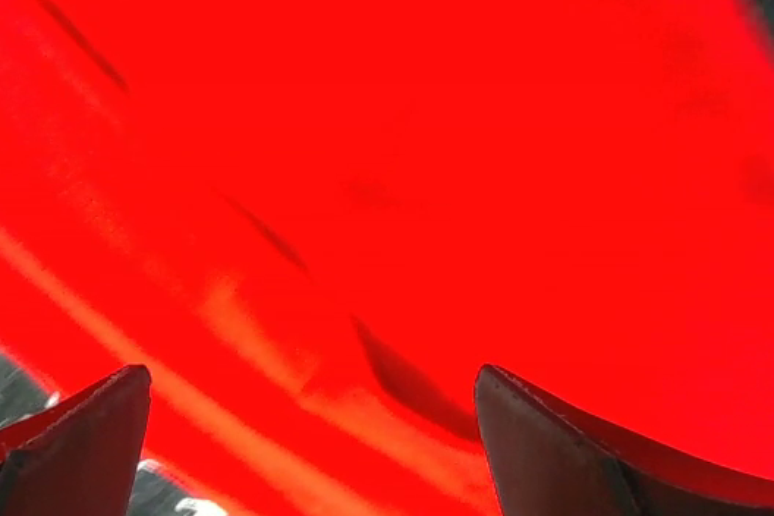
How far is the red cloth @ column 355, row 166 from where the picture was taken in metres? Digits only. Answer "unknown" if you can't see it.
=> 0.15
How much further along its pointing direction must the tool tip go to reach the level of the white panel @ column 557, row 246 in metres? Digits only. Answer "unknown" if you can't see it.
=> unknown
